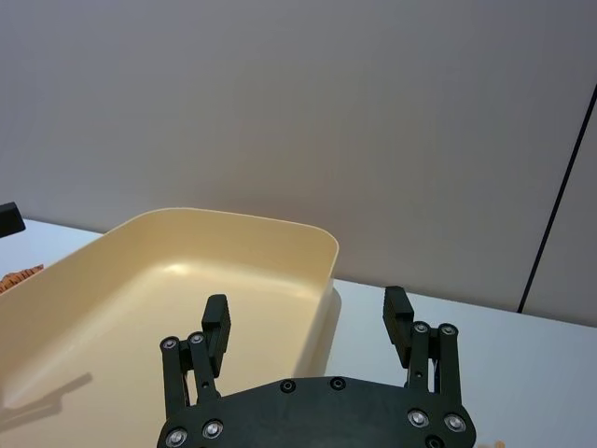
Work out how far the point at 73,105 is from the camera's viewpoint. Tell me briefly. Roughly 46.7cm.
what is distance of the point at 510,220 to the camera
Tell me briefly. The depth is 37.1cm.
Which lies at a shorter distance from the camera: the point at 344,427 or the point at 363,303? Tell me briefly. The point at 344,427 is the nearer one.
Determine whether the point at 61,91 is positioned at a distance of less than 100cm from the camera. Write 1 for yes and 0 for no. 1
